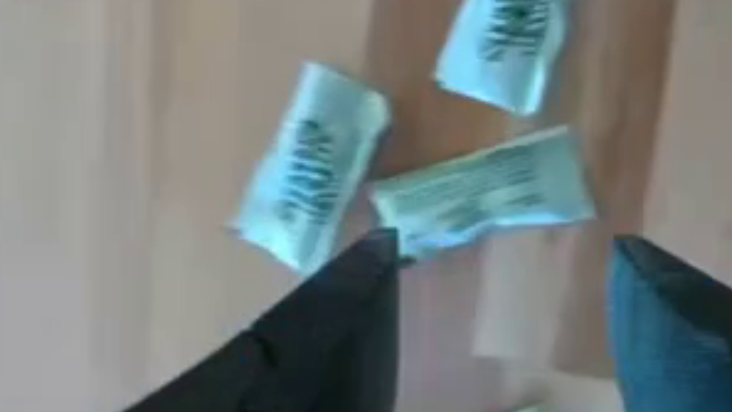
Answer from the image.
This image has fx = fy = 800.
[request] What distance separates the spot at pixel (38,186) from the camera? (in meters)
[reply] 0.28
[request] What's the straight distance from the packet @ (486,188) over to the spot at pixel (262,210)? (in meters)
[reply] 0.07
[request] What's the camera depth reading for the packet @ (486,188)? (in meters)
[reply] 0.23
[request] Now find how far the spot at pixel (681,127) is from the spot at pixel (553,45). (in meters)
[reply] 0.04
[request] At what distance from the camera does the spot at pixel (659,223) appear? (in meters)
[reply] 0.22
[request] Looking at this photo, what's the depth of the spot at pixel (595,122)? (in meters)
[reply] 0.22
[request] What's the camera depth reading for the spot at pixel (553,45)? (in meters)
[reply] 0.22
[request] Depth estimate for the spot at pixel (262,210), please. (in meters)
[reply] 0.26
